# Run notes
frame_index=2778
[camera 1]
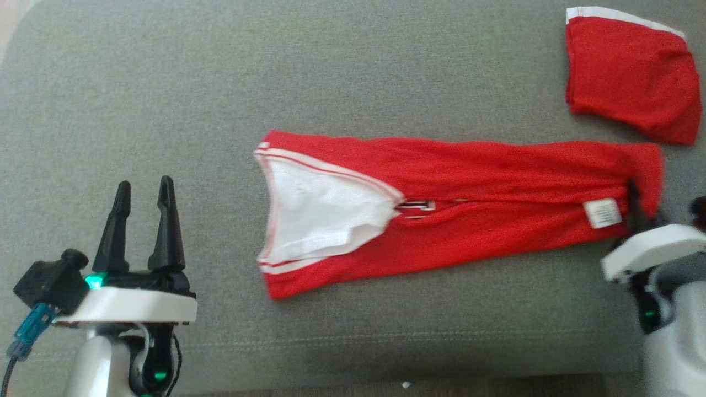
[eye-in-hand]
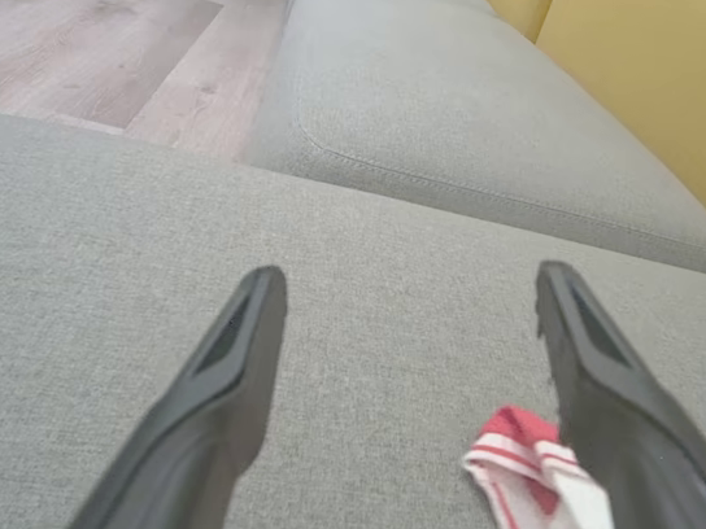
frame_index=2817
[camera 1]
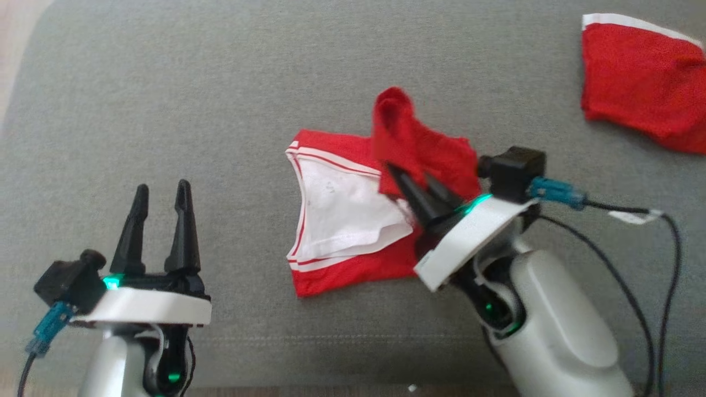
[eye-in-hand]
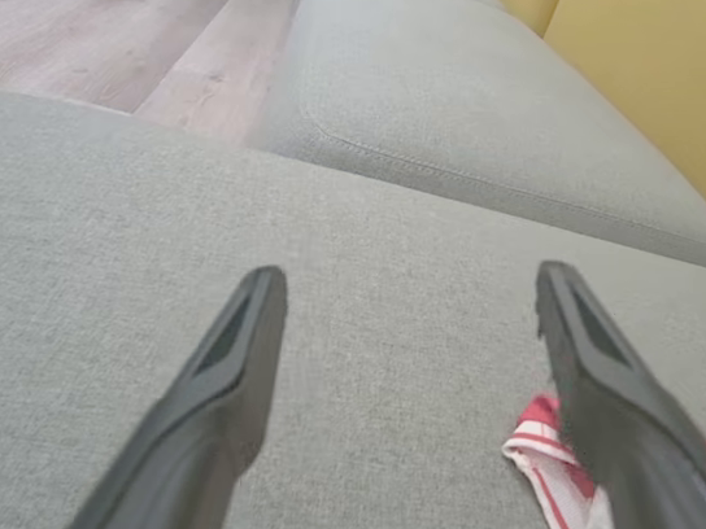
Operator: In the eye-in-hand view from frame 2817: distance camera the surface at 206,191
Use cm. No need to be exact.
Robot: 39
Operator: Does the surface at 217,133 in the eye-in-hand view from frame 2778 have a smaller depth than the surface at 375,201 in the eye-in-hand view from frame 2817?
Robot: No
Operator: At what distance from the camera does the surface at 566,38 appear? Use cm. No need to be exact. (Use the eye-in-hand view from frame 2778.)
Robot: 141
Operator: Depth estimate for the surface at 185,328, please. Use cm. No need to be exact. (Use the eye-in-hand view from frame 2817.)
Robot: 28
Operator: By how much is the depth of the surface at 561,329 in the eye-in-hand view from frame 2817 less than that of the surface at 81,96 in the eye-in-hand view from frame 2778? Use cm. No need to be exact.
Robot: 124
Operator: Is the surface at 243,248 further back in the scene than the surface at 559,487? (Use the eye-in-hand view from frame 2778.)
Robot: Yes
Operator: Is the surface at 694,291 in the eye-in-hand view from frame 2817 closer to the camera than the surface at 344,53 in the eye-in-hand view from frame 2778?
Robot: Yes
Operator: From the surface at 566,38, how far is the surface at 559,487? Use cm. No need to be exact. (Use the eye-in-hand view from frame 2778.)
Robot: 138
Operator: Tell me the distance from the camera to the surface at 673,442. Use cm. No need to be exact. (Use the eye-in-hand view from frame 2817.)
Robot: 7
